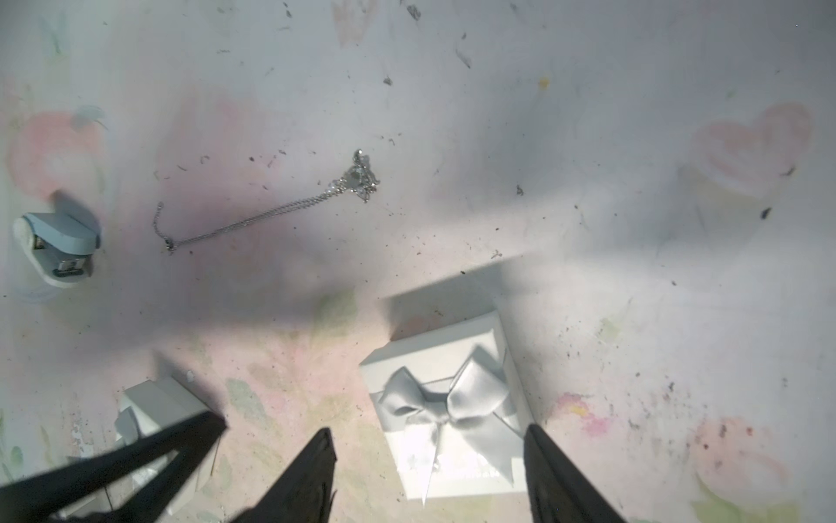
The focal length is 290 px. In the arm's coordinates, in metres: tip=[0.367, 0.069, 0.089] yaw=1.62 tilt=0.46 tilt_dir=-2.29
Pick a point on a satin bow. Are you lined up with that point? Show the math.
Satin bow: at (463, 409)
Going straight down, the gripper lands at: (452, 381)
Error right in the image ~ 0.005 m
Error up in the image ~ -0.011 m
Image right, in the arm's axes = (cos(yaw), sin(yaw)) = (cos(1.62), sin(1.62)) = (-0.049, 0.999)
Image up, in the arm's axes = (-sin(yaw), cos(yaw)) = (-0.999, -0.049)
Move = error right * image right + error up * image up = 0.005 * (-0.049, 0.999) + (-0.011) * (-0.999, -0.049) = (0.011, 0.006) m
Target = tip + move = (0.367, 0.069) + (0.011, 0.006) = (0.378, 0.075) m
Distance to move = sqrt(0.011**2 + 0.006**2) = 0.013 m
Lined up (within 0.02 m)? 0.013 < 0.02, so yes
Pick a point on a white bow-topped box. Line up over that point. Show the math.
White bow-topped box: at (442, 380)
Going straight down, the gripper lands at: (452, 381)
Error right in the image ~ -0.005 m
Error up in the image ~ -0.003 m
Image right, in the arm's axes = (cos(yaw), sin(yaw)) = (cos(1.62), sin(1.62)) = (-0.049, 0.999)
Image up, in the arm's axes = (-sin(yaw), cos(yaw)) = (-0.999, -0.049)
Move = error right * image right + error up * image up = -0.005 * (-0.049, 0.999) + (-0.003) * (-0.999, -0.049) = (0.003, -0.005) m
Target = tip + move = (0.367, 0.069) + (0.003, -0.005) = (0.370, 0.064) m
Distance to move = sqrt(0.003**2 + (-0.005)**2) = 0.006 m
Lined up to begin with (within 0.02 m)? 0.006 < 0.02, so yes
